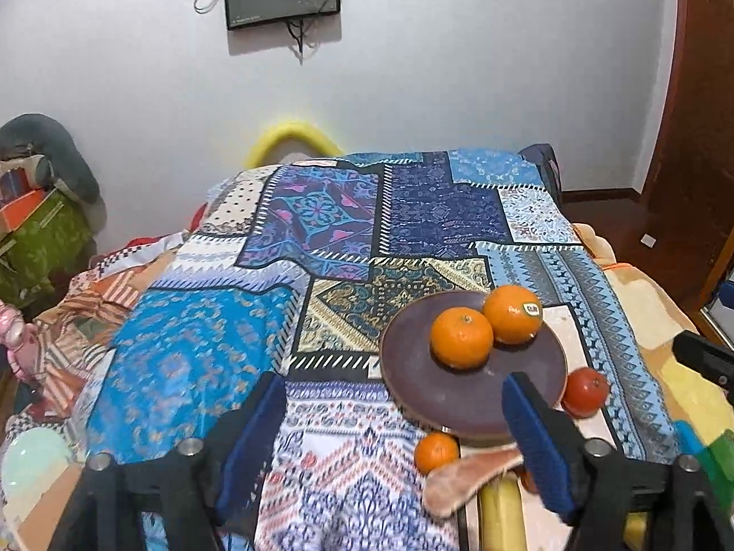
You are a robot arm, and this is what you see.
(1) need width of the orange at column 462, row 340
Use m. Roughly is fine.
Solution: About 0.06 m
(2) So how far away from us is the dark brown plate in this picture? Use m. Roughly is fine.
Solution: About 0.31 m
(3) I'd like to know which is nearer the camera: the patterned bedspread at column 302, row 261 or the orange at column 462, row 340.
Solution: The orange
